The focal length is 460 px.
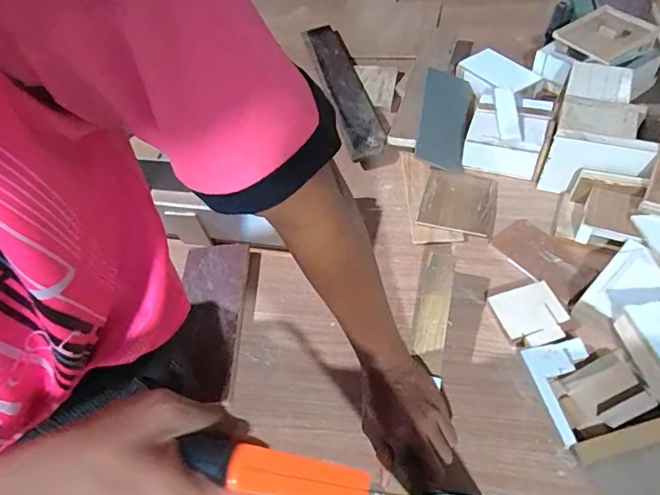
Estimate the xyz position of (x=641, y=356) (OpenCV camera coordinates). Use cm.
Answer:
(33.0, 11.6, 48.9)

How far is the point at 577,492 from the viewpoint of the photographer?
0.471 metres

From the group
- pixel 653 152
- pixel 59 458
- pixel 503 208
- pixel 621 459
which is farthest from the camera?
pixel 503 208

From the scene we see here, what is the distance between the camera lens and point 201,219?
0.687 meters

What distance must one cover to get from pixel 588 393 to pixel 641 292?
13.4 centimetres

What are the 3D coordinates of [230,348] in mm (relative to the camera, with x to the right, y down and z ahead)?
(-131, 133, 605)

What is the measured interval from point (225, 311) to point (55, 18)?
523mm

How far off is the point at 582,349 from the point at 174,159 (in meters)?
0.524

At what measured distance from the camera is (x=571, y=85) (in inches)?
28.01

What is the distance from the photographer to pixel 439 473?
1.488 ft

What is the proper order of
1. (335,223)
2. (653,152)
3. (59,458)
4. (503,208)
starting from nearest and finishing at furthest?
1. (59,458)
2. (335,223)
3. (653,152)
4. (503,208)

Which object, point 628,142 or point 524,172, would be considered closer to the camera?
point 628,142

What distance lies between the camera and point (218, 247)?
713mm

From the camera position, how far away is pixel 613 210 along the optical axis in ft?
2.087

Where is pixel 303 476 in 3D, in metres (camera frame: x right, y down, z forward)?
(-0.015, 0.130, 0.262)

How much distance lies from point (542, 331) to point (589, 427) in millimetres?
115

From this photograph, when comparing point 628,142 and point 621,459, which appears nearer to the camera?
point 621,459

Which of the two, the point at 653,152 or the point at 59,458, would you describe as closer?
the point at 59,458

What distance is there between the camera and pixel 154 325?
38.6 centimetres

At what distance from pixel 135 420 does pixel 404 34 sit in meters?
1.058

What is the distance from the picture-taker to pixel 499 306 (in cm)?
59.6

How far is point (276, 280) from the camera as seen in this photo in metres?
0.682

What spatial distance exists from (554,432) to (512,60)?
0.680 metres
